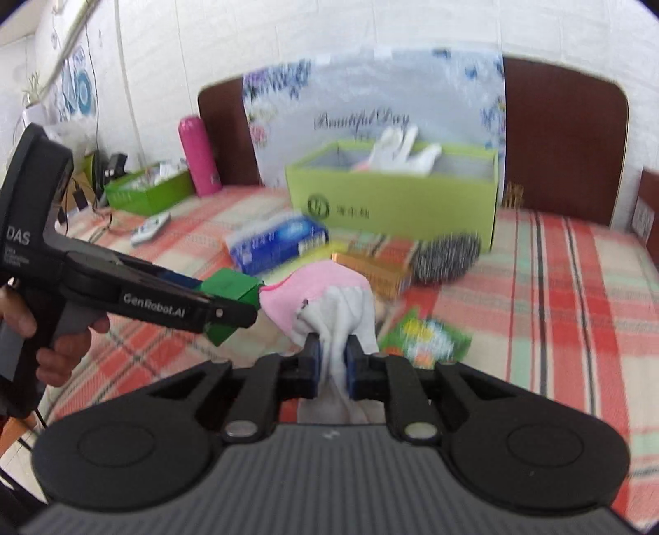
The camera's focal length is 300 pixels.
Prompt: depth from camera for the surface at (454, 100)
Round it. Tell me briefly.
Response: The surface at (454, 100) appears at a camera distance of 38 centimetres.

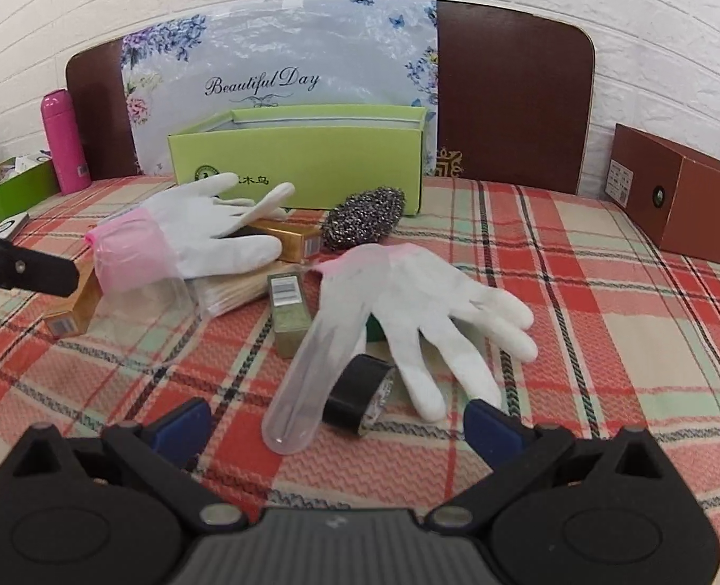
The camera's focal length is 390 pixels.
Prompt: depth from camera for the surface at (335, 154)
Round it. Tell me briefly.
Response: The surface at (335, 154) appears at a camera distance of 36 centimetres.

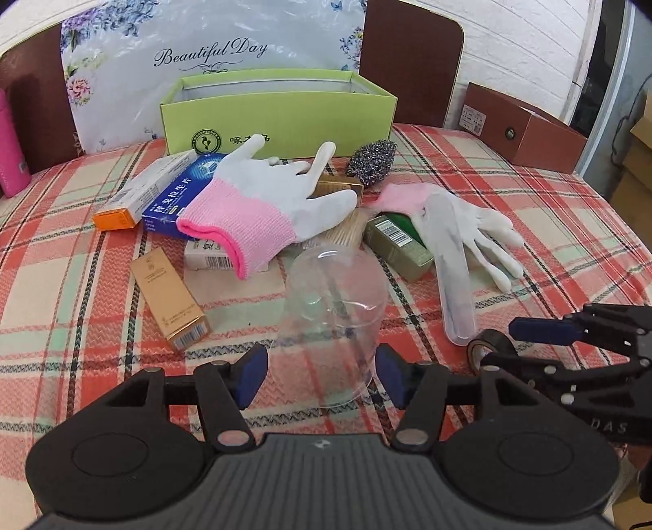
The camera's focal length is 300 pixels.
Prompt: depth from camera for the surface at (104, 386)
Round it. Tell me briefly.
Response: The surface at (104, 386) appears at a camera distance of 15 centimetres.

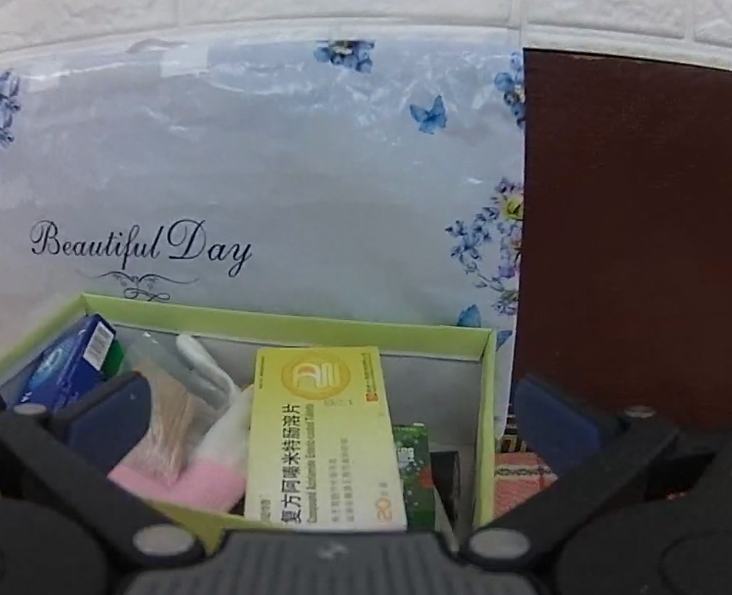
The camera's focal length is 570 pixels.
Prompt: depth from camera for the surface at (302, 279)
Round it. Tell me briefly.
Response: The surface at (302, 279) appears at a camera distance of 33 centimetres.

